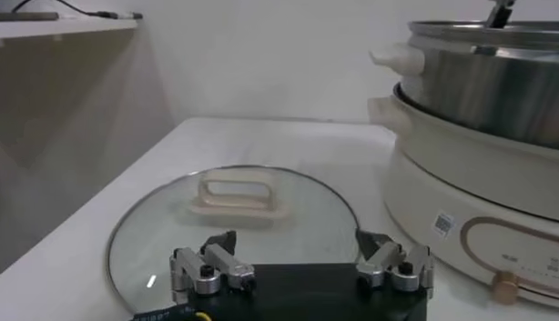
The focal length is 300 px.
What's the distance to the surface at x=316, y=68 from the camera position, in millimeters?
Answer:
641mm
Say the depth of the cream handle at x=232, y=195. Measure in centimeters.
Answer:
35.3cm
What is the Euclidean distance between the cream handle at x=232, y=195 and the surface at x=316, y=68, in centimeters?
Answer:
39.5cm
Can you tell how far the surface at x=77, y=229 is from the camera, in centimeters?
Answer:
35.5cm
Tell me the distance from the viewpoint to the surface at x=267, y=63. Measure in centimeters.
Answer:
64.7cm
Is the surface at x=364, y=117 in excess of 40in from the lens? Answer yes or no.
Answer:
no
